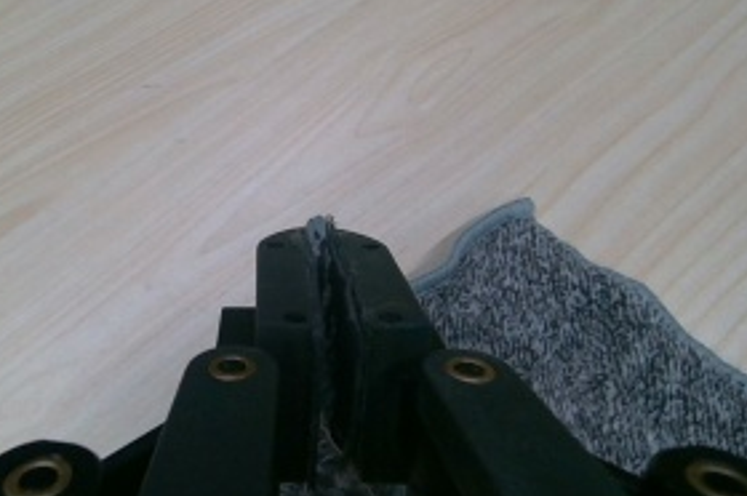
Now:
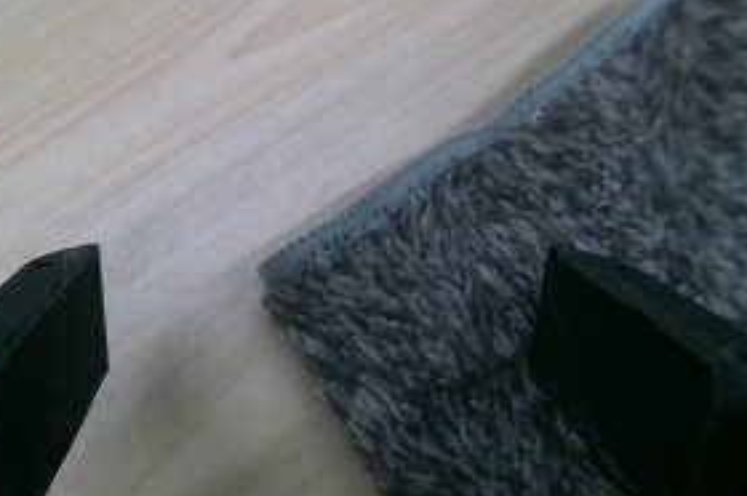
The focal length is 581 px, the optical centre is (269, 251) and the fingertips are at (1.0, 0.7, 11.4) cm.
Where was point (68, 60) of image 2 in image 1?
[88, 263]
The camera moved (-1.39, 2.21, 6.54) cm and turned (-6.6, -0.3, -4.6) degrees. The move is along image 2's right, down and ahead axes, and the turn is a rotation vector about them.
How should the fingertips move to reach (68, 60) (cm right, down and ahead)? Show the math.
Match in image 1: (88, 263)
Lens distortion: small
With the camera's turn undone = (88, 263) rotated by (6.6, 0.3, 4.6) degrees = (93, 181)
Parallax in y = 181 - 60 = 121 px
Pixels from centre = 181 - 251 = -70 px
Depth = (focal length * move down - pixels from centre * move ahead) / parallax = (581 * 2.21 - (-70) * 6.54) / 121 = (1284.01 - (-457.8)) / 121 = 1741.81 / 121 = 14.4 cm
Right of the camera = (x - centre x) * depth / focal length = (68 - 269) * 14.4 / 581 = -5.0 cm
Down from the camera = (y - centre y) * depth / focal length = (60 - 251) * 14.4 / 581 = -4.7 cm
Offset = (right, down, depth) - fingertips = (-5.0, -4.7, 14.4) - (1.0, 0.7, 11.4) = (-6.0, -5.4, 3.0) cm
Between the fingers? no
